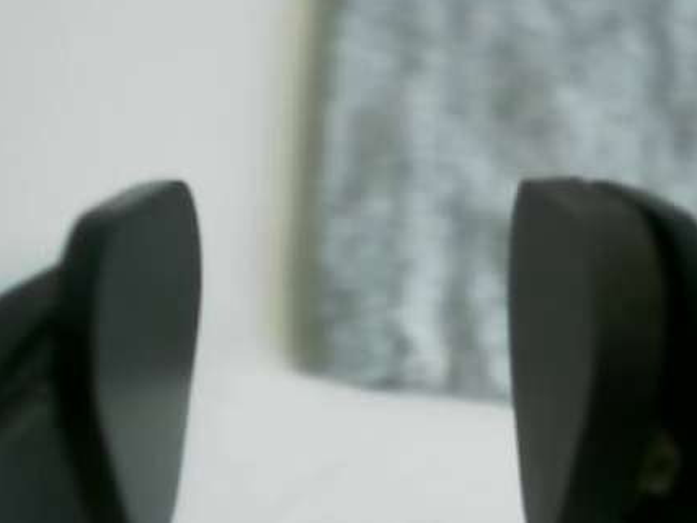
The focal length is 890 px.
Camera distance of the surface at (28, 353) in centimetres? Use a full sentence.
Answer:
The distance between the lens and the surface at (28, 353) is 8.4 cm.
Camera distance of the surface at (345, 414) in centimetres? Use a full sentence.
Answer:
The distance between the lens and the surface at (345, 414) is 16.5 cm.
Camera distance of the surface at (113, 432) in centimetres? Use a full sentence.
Answer:
The distance between the lens and the surface at (113, 432) is 8.8 cm.
Camera distance of the surface at (625, 105) in centimetres? Use a full sentence.
Answer:
The distance between the lens and the surface at (625, 105) is 18.5 cm.
Camera distance of the surface at (242, 324) in centimetres? Use a full sentence.
Answer:
The distance between the lens and the surface at (242, 324) is 16.3 cm.
Camera distance of the surface at (307, 424) in centimetres? Use a full sentence.
Answer:
The distance between the lens and the surface at (307, 424) is 16.3 cm.
